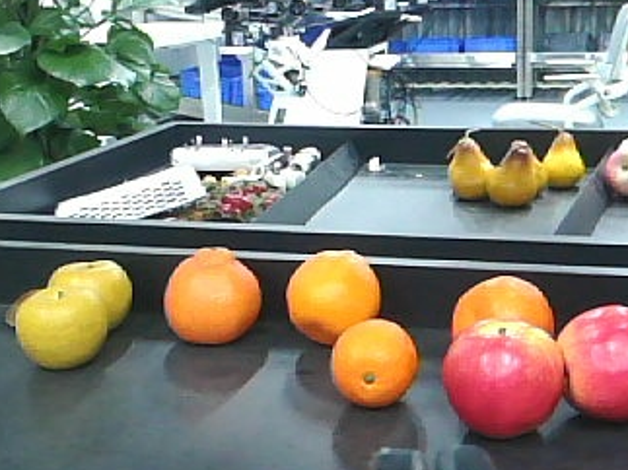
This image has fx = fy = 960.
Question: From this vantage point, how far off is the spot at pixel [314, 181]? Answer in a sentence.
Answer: The spot at pixel [314, 181] is at a depth of 1.53 m.

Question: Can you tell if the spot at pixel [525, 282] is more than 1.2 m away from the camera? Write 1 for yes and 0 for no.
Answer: 0

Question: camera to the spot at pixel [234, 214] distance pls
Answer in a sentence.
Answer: From the lens, the spot at pixel [234, 214] is about 1.44 m away.

